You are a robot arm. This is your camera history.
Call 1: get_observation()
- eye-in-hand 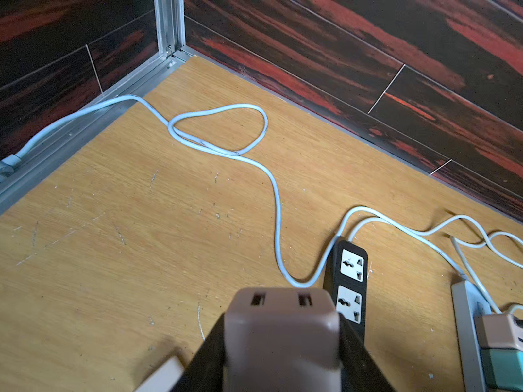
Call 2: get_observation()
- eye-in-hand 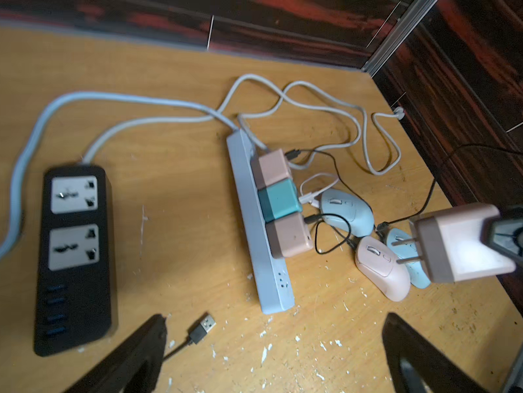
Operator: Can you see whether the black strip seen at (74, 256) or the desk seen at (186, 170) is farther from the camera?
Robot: desk
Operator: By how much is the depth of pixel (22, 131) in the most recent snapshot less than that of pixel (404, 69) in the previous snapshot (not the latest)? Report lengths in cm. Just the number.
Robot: 12.4
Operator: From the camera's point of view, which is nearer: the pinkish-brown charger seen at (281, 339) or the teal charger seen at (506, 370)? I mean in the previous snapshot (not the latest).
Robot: pinkish-brown charger
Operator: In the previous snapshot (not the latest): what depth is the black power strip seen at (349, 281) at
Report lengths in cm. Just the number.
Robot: 28.1
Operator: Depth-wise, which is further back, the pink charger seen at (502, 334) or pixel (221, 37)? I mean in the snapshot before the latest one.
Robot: pixel (221, 37)
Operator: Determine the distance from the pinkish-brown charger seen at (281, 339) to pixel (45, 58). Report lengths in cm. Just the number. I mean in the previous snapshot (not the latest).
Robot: 45.5
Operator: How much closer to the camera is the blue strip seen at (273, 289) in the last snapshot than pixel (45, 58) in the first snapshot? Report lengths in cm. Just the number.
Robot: 9.3
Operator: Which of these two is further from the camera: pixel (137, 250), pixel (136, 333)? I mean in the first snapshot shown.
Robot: pixel (137, 250)
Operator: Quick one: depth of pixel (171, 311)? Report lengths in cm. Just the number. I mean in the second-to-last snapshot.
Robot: 24.9
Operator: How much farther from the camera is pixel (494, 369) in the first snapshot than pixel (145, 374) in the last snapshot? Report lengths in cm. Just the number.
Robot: 16.9
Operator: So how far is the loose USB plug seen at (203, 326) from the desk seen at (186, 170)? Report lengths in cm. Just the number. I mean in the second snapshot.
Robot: 18.0
